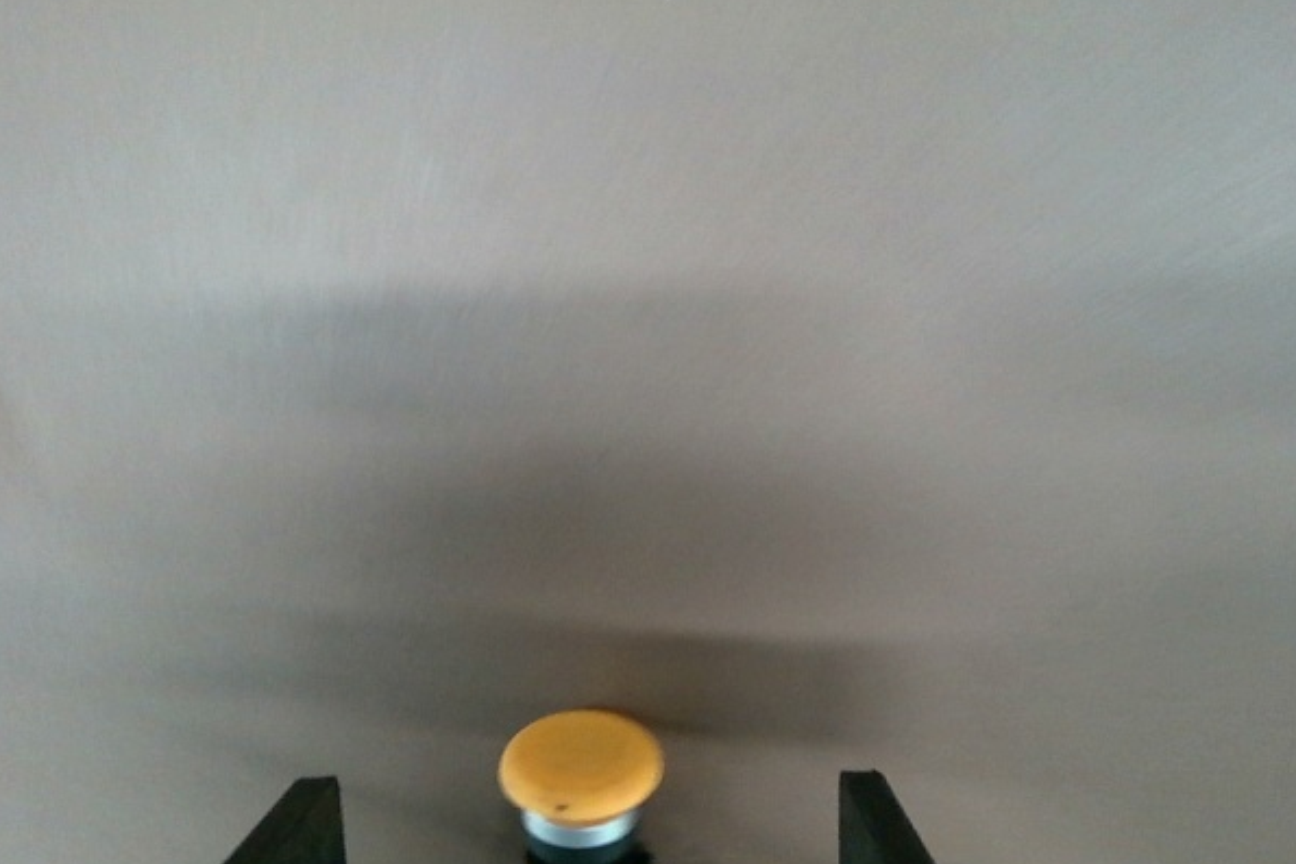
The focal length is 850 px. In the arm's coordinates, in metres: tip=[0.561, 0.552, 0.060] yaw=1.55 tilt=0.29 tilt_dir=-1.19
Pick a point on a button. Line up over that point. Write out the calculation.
Button: at (580, 767)
Spot straight below the gripper: (660, 665)
Error right in the picture ≈ -0.016 m
Error up in the picture ≈ -0.019 m
Picture right, in the arm's axes = (cos(yaw), sin(yaw)) = (cos(1.55), sin(1.55)) = (0.021, 1.000)
Picture up, in the arm's axes = (-sin(yaw), cos(yaw)) = (-1.000, 0.021)
Move = error right × picture right + error up × picture up = -0.016 × (0.021, 1.000) + (-0.019) × (-1.000, 0.021) = (0.019, -0.016) m
Goal = tip + move = (0.561, 0.552) + (0.019, -0.016) = (0.580, 0.536) m
Distance to move = √(0.019² + (-0.016)²) = 0.025 m
Lined up before moving (within 0.02 m)? 0.025 ≥ 0.02, so no
